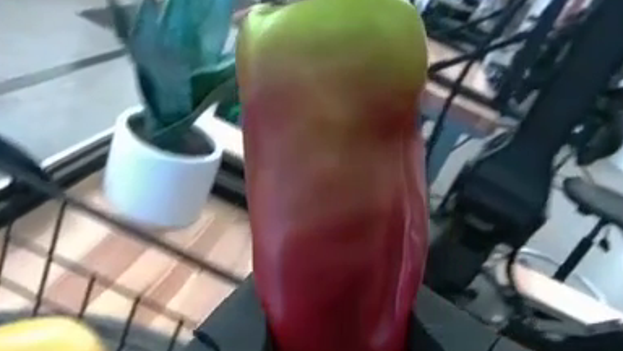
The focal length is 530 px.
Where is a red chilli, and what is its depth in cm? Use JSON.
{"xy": [328, 200], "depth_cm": 7.7}
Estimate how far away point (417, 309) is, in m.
0.085
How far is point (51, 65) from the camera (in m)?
2.557
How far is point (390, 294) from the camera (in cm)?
8.1
